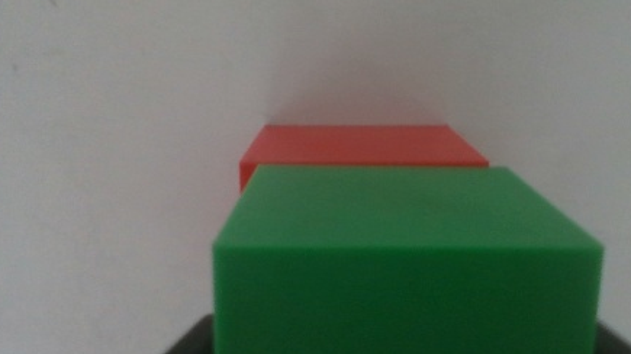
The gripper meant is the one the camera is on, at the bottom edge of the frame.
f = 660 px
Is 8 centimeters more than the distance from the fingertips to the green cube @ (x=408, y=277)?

Yes.

